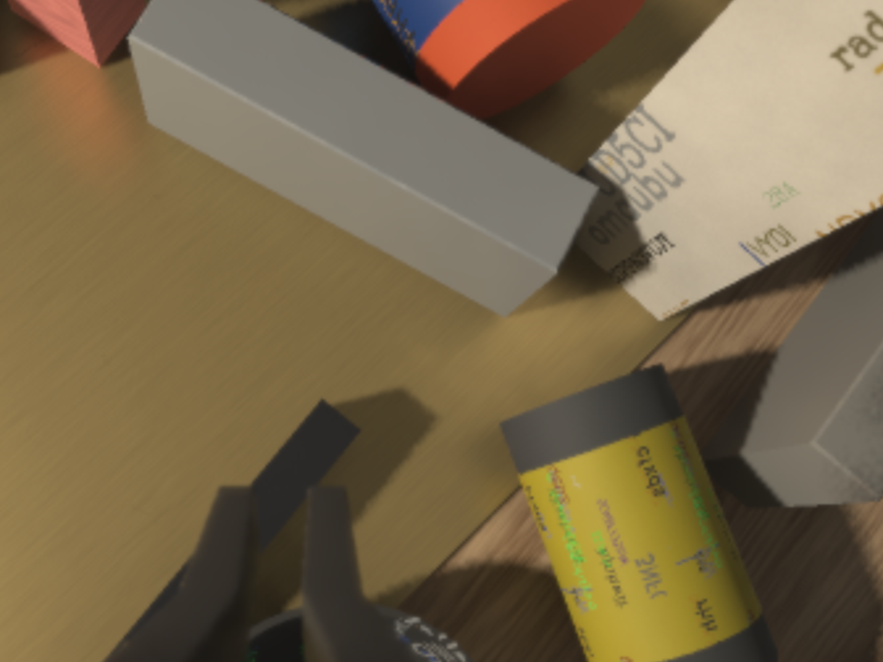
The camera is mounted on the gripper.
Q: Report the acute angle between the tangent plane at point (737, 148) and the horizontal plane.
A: approx. 90 deg
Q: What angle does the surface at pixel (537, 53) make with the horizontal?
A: approx. 90 deg
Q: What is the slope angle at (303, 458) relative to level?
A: approx. 0 deg
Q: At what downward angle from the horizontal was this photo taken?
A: approx. 74 deg
